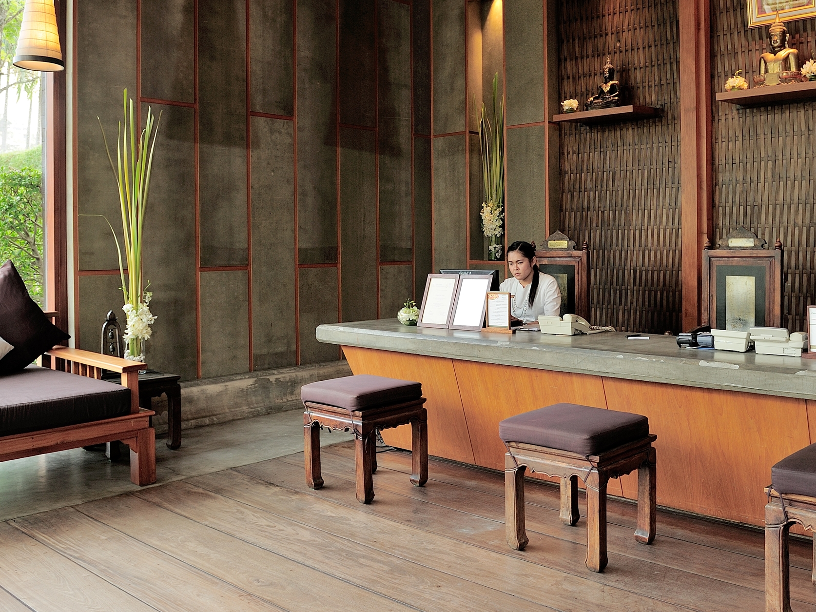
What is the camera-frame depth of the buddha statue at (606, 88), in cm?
602.7
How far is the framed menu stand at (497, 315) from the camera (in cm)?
437.7
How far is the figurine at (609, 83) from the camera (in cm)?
602.7
